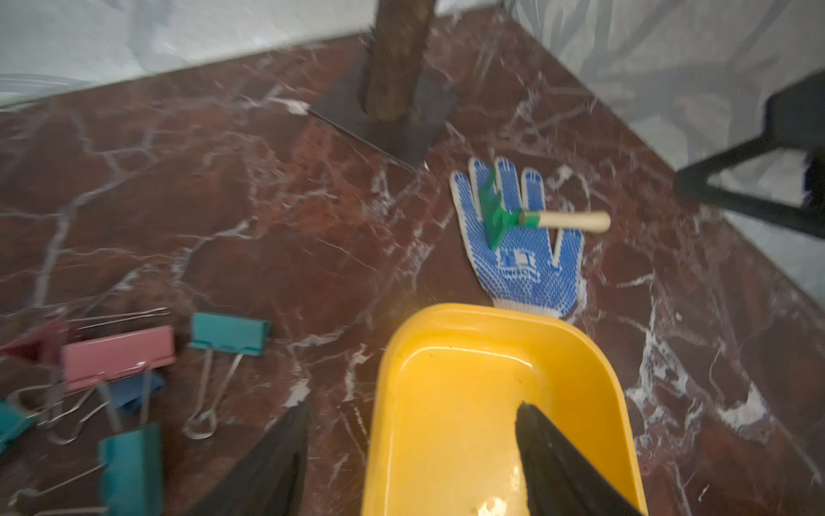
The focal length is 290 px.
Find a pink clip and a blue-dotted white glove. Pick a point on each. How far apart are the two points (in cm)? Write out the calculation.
Pink clip: at (116, 357), depth ≈ 18.8 cm
Blue-dotted white glove: at (528, 276), depth ≈ 29.2 cm
Gap in the image plane ≈ 31.4 cm
Depth gap = 29.2 − 18.8 = 10.4 cm
Total distance = √(gap in the image plane² + depth gap²) = √(31.4² + 10.4²) = 33.1 cm
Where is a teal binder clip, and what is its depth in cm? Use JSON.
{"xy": [227, 334], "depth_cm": 22.0}
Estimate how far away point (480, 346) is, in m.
0.240
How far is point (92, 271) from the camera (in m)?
0.232
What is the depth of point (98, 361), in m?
0.182
